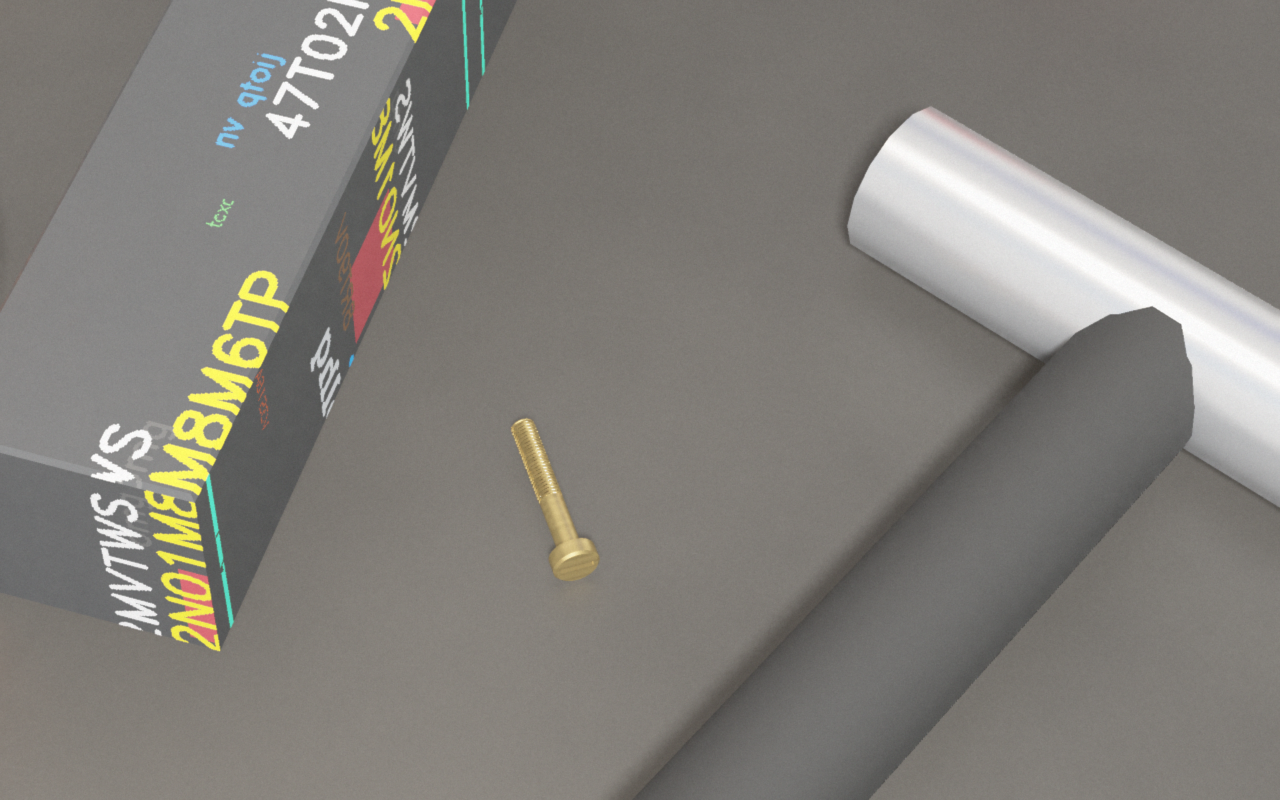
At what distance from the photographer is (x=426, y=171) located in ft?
1.70

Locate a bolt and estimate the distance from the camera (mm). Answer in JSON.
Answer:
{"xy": [566, 539], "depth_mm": 475}

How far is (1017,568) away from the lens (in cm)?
45.3

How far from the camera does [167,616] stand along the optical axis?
18.25 inches

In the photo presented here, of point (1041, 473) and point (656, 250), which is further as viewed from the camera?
point (656, 250)

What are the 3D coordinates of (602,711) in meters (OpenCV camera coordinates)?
(-0.006, 0.047, 0.462)

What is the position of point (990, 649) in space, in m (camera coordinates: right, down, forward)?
(0.052, 0.037, 0.452)

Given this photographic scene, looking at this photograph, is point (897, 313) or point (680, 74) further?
point (680, 74)

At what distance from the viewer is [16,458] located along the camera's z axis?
441 millimetres

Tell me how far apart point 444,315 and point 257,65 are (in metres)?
0.05

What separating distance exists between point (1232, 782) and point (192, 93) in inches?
7.58

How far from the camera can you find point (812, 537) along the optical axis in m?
0.48

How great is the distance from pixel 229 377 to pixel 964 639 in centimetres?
11.4

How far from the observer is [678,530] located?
483 millimetres

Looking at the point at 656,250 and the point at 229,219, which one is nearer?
the point at 229,219

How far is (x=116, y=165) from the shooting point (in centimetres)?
47.4

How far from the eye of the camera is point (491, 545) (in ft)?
1.58

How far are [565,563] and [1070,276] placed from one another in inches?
3.63
